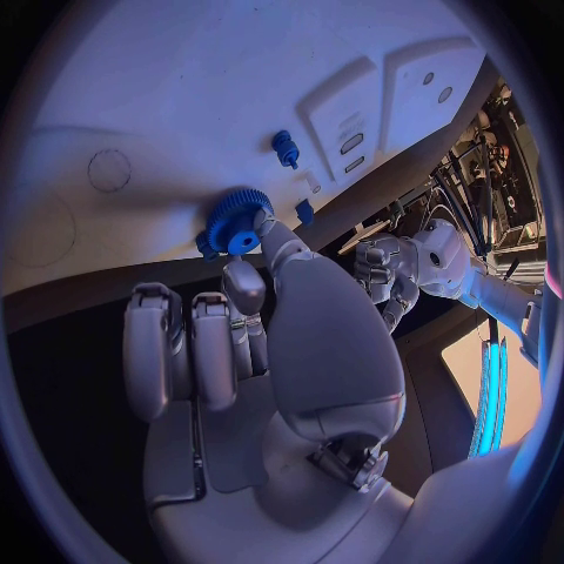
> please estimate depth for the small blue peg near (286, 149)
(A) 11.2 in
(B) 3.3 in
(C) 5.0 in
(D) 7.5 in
B
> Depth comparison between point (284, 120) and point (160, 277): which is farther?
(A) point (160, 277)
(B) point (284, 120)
A
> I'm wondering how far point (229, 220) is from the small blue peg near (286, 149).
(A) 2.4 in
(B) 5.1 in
A
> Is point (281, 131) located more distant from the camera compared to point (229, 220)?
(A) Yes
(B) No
B
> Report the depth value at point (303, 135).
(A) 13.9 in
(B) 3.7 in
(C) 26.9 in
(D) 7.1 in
B
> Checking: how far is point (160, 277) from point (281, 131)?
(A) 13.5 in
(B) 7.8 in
B
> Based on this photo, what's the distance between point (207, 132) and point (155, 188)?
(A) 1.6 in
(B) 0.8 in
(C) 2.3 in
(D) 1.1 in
A
